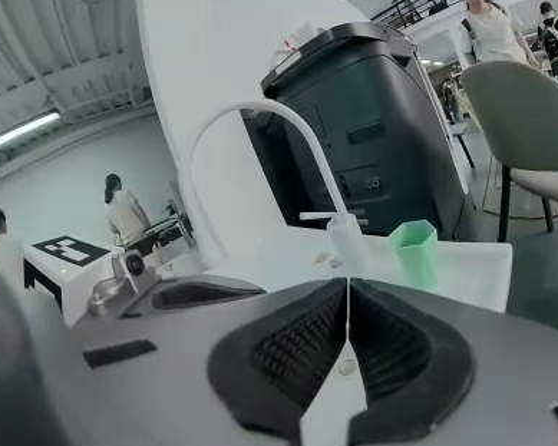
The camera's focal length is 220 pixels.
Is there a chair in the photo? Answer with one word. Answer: Yes
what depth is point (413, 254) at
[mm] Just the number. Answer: 248
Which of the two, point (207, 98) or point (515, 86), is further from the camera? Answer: point (207, 98)
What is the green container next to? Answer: The green container is next to the base of the white faucet.
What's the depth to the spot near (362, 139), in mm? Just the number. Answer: 574
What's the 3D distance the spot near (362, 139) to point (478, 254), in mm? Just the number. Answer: 459
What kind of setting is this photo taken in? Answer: It is a large indoor space with white walls and people in the background.
